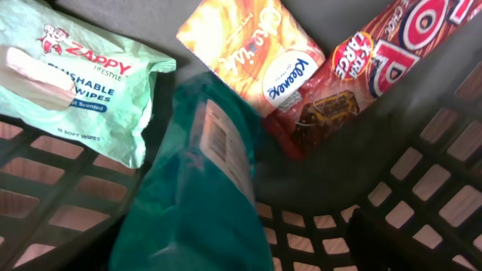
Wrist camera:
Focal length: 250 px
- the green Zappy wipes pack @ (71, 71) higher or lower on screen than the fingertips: Higher
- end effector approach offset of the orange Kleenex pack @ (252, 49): 78 millimetres
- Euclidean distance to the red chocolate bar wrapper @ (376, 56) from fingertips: 141 millimetres
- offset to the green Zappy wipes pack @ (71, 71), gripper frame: Left: 91 millimetres, up: 46 millimetres and forward: 61 millimetres
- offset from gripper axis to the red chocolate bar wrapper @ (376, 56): Right: 89 millimetres and up: 49 millimetres
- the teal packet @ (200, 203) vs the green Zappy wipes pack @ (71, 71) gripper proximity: The teal packet
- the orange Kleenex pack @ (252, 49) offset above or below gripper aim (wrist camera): Up: 55 millimetres
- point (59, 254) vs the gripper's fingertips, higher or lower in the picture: Lower
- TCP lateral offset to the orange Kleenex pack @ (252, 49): Right: 6 millimetres
